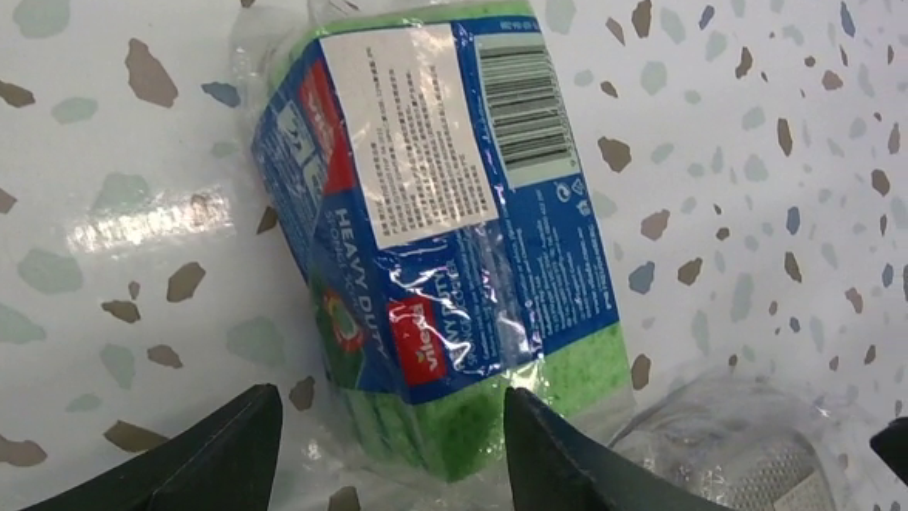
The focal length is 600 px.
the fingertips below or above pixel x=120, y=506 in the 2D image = above
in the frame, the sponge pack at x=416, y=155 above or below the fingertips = above
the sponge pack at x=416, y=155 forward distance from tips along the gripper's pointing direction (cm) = 4
